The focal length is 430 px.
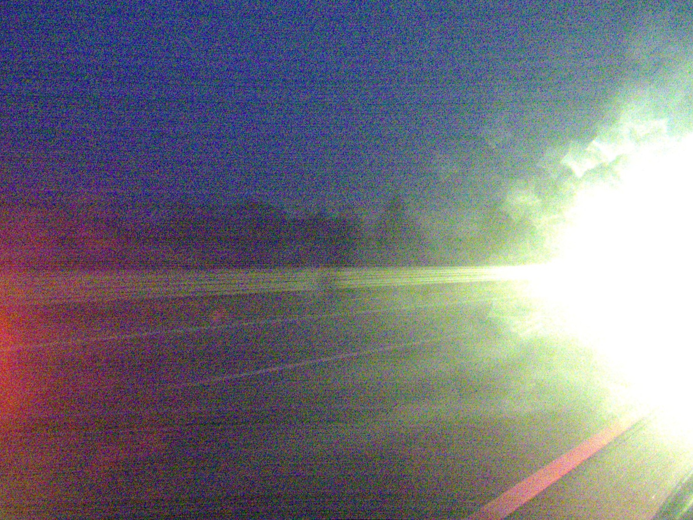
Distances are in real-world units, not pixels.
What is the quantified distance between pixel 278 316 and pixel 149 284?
3.73m

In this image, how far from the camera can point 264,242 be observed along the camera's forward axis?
69.3 metres

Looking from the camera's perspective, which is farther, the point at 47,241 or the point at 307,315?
the point at 307,315

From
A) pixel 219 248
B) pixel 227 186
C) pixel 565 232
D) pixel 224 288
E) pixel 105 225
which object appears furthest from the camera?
pixel 219 248

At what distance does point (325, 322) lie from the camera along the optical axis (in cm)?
981

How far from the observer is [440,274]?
61.7 ft

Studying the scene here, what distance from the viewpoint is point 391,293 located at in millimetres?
16583

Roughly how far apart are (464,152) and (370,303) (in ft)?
40.3

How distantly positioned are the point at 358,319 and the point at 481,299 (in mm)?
6569

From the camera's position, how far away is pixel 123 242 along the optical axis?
40824mm

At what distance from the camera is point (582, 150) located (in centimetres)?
247

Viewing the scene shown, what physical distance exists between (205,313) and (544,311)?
9.22 metres

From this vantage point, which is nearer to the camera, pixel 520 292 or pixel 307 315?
pixel 307 315

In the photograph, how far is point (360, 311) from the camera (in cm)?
1155

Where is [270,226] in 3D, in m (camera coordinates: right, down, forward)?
(-12.51, -5.24, 71.05)

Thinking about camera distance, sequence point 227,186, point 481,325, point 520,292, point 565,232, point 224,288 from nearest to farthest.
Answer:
point 227,186 < point 481,325 < point 224,288 < point 520,292 < point 565,232

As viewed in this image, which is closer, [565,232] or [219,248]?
[565,232]

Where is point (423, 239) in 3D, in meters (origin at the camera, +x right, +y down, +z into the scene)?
(10.30, -2.56, 56.73)

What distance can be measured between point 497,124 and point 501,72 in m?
0.14

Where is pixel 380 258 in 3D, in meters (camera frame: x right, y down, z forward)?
(2.60, -0.14, 32.82)

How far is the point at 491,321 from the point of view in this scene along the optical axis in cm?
994

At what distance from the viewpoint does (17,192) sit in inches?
90.4

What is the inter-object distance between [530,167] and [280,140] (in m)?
1.52
